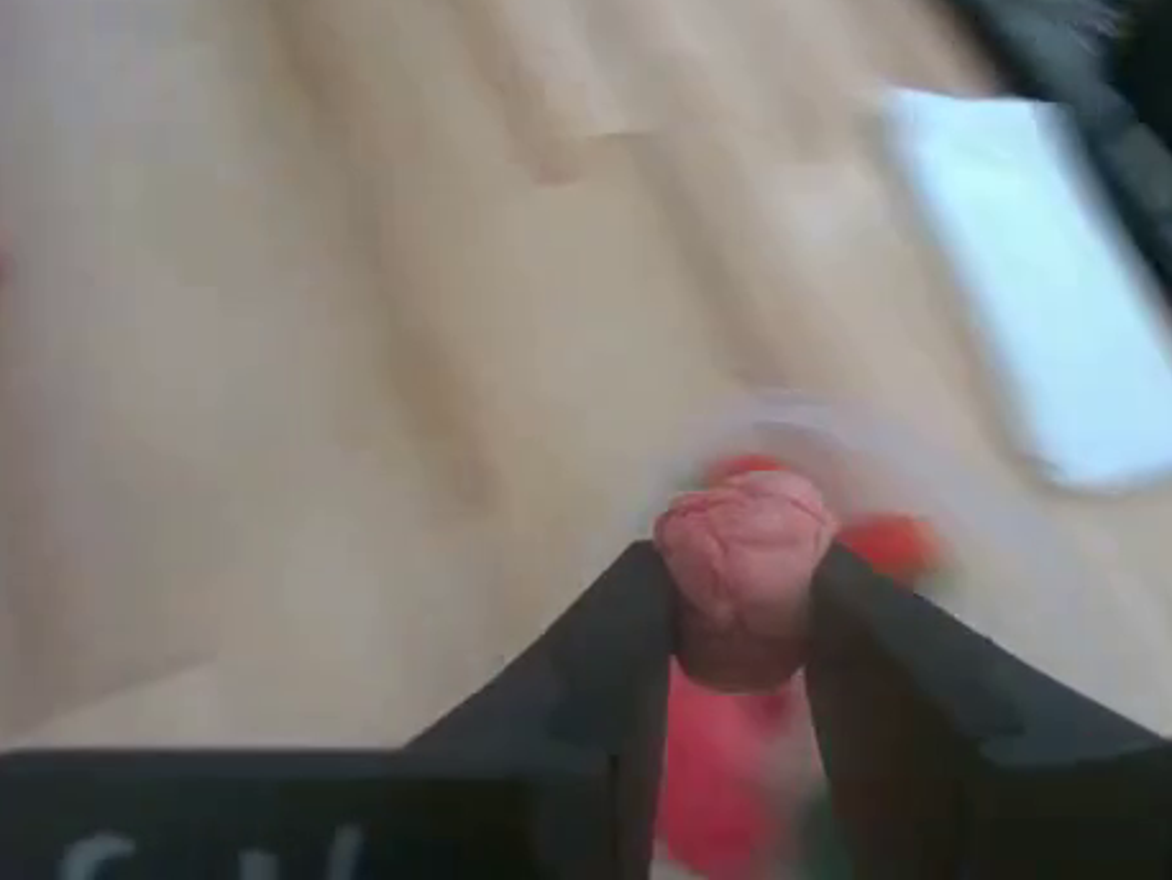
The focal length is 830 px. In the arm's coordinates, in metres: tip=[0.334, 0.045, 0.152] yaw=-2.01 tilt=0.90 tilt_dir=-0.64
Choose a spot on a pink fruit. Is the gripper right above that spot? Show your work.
Pink fruit: at (743, 569)
Where the gripper would land: (741, 562)
Error right in the picture: about -0.004 m
Error up in the picture: about -0.006 m
Picture right, in the arm's axes = (cos(yaw), sin(yaw)) = (cos(-2.01), sin(-2.01)) = (-0.425, -0.905)
Picture up, in the arm's axes = (-sin(yaw), cos(yaw)) = (0.905, -0.425)
Move = error right * picture right + error up * picture up = -0.004 * (-0.425, -0.905) + (-0.006) * (0.905, -0.425) = (-0.004, 0.006) m
Goal = tip + move = (0.334, 0.045) + (-0.004, 0.006) = (0.330, 0.051) m
Length of the move = sqrt((-0.004)^2 + 0.006^2) = 0.007 m
Lined up (within 0.02 m)? 0.007 < 0.02, so yes
